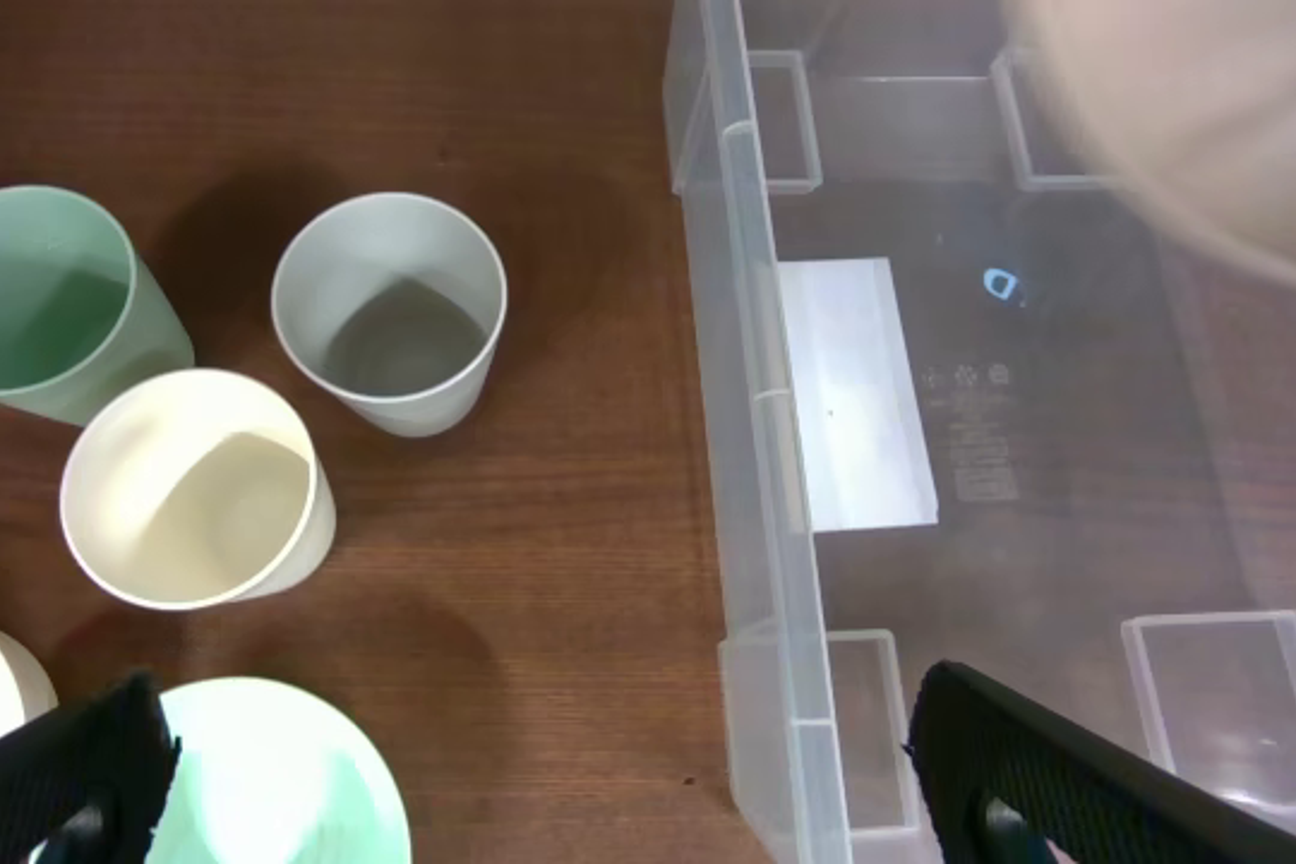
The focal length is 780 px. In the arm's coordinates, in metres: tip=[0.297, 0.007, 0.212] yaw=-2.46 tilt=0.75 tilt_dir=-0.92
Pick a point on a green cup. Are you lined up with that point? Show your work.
Green cup: pixel (32, 313)
Going straight down, the gripper lands at: (529, 681)
Offset right in the picture ≈ -0.199 m
Offset up in the picture ≈ 0.138 m
Picture right, in the arm's axes = (cos(yaw), sin(yaw)) = (cos(-2.46), sin(-2.46)) = (-0.777, -0.630)
Picture up, in the arm's axes = (-sin(yaw), cos(yaw)) = (0.630, -0.777)
Move = offset right × picture right + offset up × picture up = -0.199 × (-0.777, -0.630) + 0.138 × (0.630, -0.777) = (0.242, 0.018) m
Goal = tip + move = (0.297, 0.007) + (0.242, 0.018) = (0.539, 0.025) m
Distance to move = √(0.242² + 0.018²) = 0.243 m
Lined up (within 0.02 m)? 0.243 ≥ 0.02, so no
